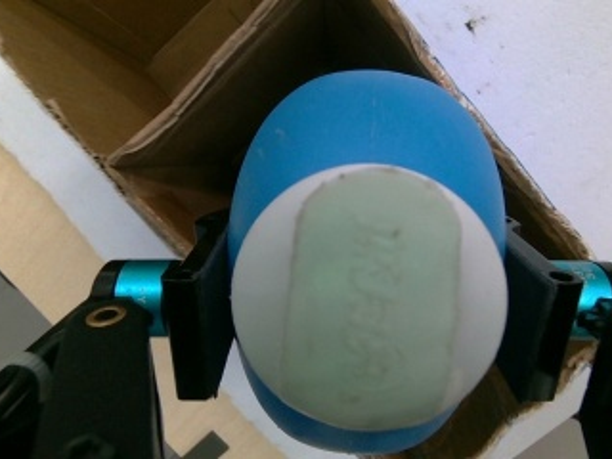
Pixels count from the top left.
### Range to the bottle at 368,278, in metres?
That's 0.066 metres.

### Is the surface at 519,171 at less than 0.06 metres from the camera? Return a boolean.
false

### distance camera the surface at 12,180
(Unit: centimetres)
I'd estimate 33.9 centimetres.

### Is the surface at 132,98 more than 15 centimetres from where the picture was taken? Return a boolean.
true

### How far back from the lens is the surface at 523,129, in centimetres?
Estimated at 27.4 centimetres.

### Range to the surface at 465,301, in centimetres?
Maybe 6.6 centimetres.

